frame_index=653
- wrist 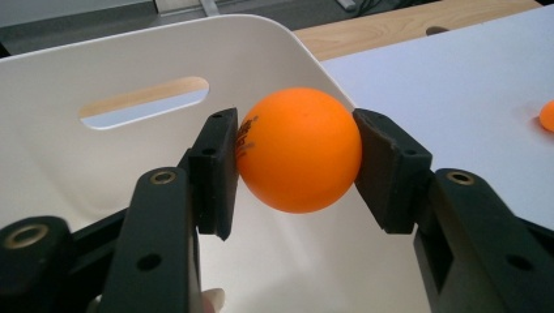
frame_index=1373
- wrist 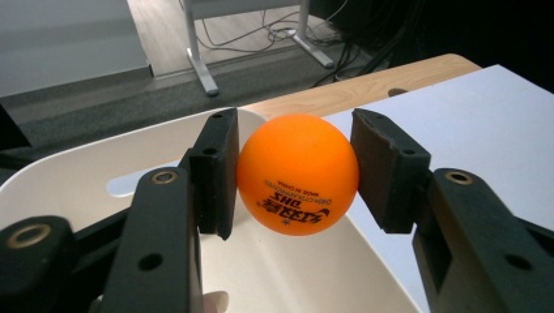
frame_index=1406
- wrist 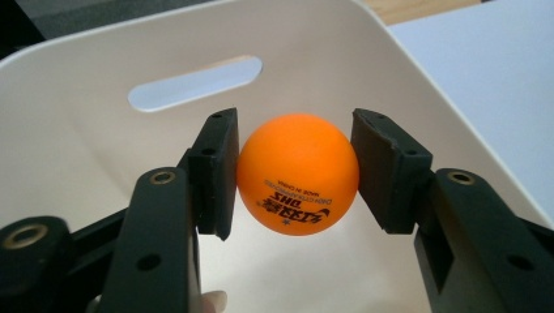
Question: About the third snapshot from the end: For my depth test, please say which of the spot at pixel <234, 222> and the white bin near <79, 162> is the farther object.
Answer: spot at pixel <234, 222>

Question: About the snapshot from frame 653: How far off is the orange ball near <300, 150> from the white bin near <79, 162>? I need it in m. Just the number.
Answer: 0.184

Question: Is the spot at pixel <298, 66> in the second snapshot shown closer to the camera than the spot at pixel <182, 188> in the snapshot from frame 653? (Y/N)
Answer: N.

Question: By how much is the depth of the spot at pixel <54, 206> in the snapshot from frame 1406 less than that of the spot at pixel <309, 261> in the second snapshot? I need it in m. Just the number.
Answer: 0.068

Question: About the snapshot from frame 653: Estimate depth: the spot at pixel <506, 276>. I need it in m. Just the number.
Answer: 0.048

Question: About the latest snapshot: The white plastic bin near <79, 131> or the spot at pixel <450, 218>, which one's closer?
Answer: spot at pixel <450, 218>

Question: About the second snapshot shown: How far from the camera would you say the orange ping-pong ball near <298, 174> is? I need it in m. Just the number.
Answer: 0.094

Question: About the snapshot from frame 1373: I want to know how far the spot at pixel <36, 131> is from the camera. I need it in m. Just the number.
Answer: 1.354

